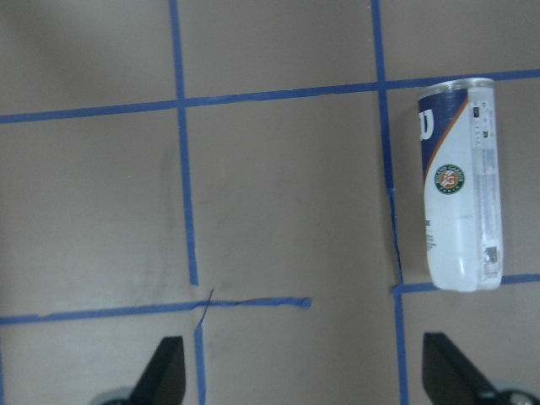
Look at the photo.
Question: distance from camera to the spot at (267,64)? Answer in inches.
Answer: 18.1 in

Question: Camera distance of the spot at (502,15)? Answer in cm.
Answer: 45.7 cm

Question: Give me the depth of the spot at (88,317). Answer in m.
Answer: 0.467 m

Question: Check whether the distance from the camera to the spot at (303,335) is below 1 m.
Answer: yes

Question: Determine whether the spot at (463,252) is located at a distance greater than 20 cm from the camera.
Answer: yes

